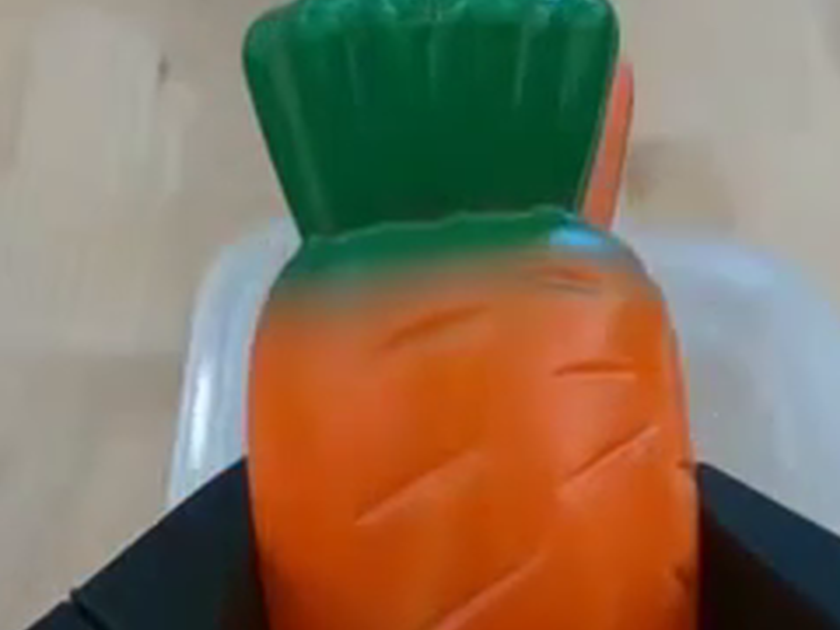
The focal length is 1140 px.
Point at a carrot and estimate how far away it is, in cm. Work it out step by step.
Pixel: (470, 456)
Edge pixels: (249, 461), (687, 453)
Size in pixels = sqrt((687 - 249)**2 + (461 - 453)**2) = 438 px
Physical size ~ 3.4 cm
Distance = focal length * physical size / size in pixels = 1140 * 3.4 / 438 = 8.8 cm
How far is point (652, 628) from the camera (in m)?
0.084
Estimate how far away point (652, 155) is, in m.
0.316
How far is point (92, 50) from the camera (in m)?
0.318
